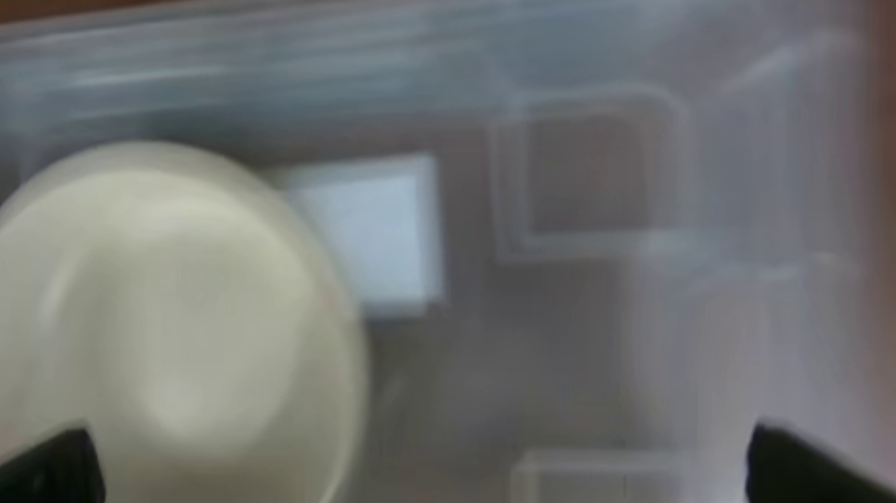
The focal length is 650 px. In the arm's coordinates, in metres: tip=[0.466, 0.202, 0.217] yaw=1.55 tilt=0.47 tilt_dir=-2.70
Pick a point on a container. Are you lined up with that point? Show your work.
Container: pixel (585, 106)
Spot straight below the gripper: (513, 292)
Gap right in the picture ≈ 0.033 m
Gap up in the picture ≈ 0.089 m
Picture right, in the arm's axes = (cos(yaw), sin(yaw)) = (cos(1.55), sin(1.55)) = (0.021, 1.000)
Picture up, in the arm's axes = (-sin(yaw), cos(yaw)) = (-1.000, 0.021)
Move = gap right × picture right + gap up × picture up = 0.033 × (0.021, 1.000) + 0.089 × (-1.000, 0.021) = (-0.088, 0.035) m
Target = tip + move = (0.466, 0.202) + (-0.088, 0.035) = (0.378, 0.237) m
Length of the move = √((-0.088)² + 0.035²) = 0.095 m
Lined up (within 0.02 m)? 0.095 ≥ 0.02, so no
